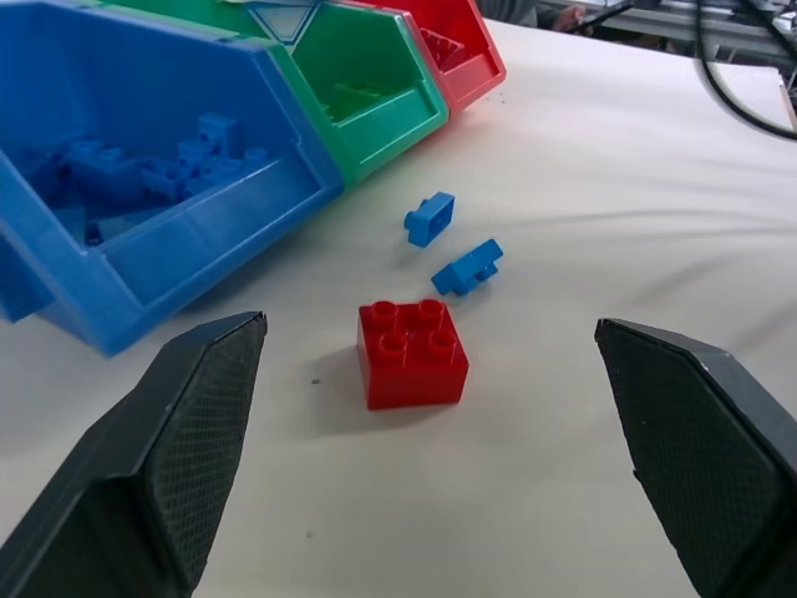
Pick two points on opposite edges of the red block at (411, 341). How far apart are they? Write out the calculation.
Real size ≈ 3.5 cm
Edge pixels: (409, 304), (417, 405)
Size in the image = √((417 - 409)² + (405 - 304)²) = 101 px
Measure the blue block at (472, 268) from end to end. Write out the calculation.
Real size ≈ 3.3 cm
Edge pixels: (440, 292), (499, 249)
Size in the image = √((499 - 440)² + (292 - 249)²) = 73 px
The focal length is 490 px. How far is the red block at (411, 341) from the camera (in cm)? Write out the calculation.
Distance from the camera = focal length · real size / size in the image = 490 · 3.5 / 101 = 17.0 cm
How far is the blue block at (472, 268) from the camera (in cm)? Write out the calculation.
Distance from the camera = focal length · real size / size in the image = 490 · 3.3 / 73 = 22.2 cm
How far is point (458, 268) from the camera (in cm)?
20.2
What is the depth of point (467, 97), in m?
0.33
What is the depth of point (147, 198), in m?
0.23
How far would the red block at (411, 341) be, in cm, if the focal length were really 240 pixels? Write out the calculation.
Distance from the camera = focal length · real size / size in the image = 240 · 3.5 / 101 = 8.3 cm
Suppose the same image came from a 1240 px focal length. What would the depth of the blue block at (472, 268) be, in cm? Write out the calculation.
Distance from the camera = focal length · real size / size in the image = 1240 · 3.3 / 73 = 56.1 cm
